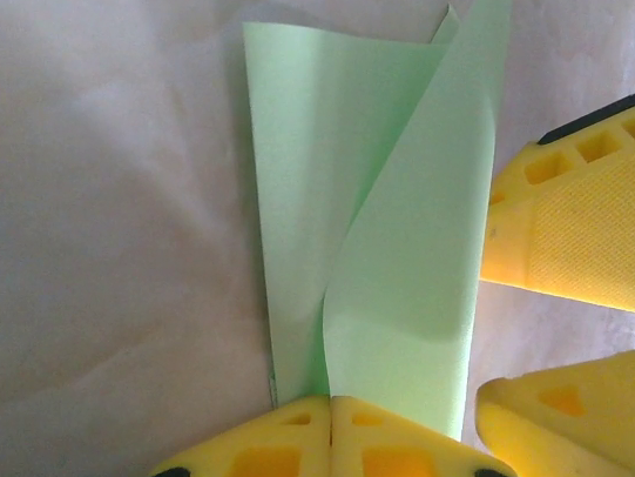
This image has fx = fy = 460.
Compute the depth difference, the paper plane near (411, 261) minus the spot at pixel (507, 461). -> It's 2.1 cm deeper.
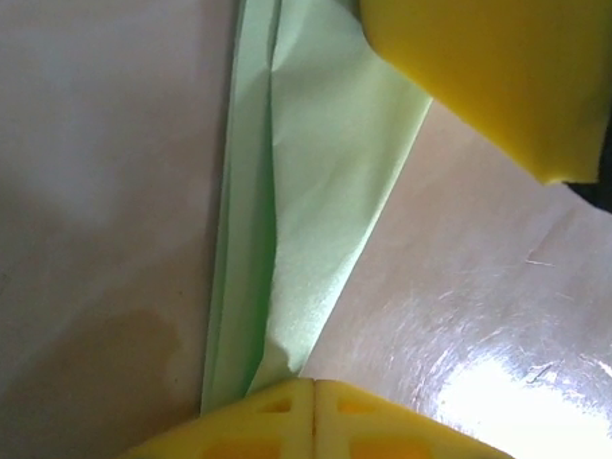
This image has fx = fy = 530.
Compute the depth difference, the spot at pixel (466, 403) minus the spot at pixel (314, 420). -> It's 5.9 cm deeper.
